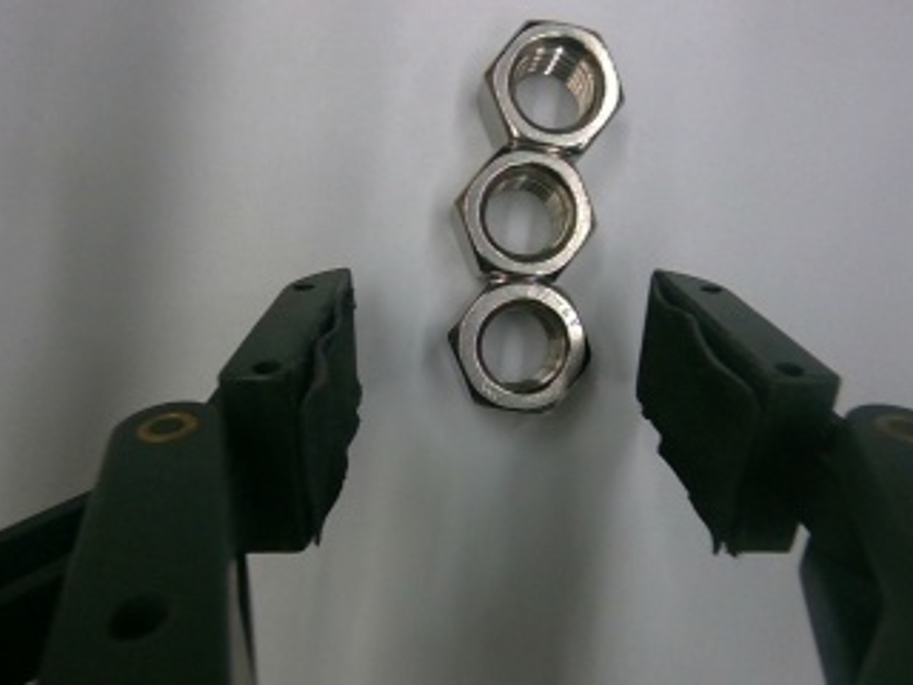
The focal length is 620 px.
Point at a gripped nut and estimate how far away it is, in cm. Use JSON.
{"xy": [520, 169], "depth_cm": 10.6}
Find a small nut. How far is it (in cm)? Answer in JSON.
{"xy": [557, 49], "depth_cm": 10.6}
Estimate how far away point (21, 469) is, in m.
0.11
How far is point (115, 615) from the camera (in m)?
0.04
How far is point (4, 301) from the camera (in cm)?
10.7
